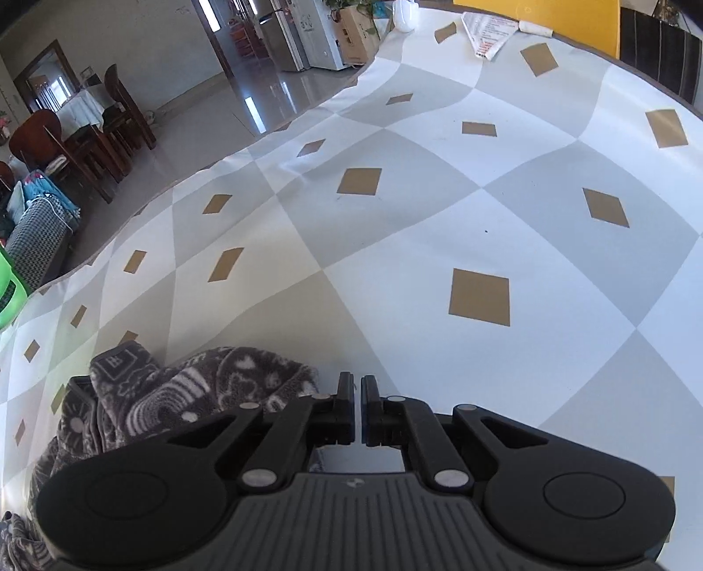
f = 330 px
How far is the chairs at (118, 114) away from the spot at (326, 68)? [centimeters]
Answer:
160.4
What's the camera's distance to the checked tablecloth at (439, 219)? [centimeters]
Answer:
27.1
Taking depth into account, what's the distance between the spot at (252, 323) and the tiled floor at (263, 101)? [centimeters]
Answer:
213.4
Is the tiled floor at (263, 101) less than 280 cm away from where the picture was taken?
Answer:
Yes.
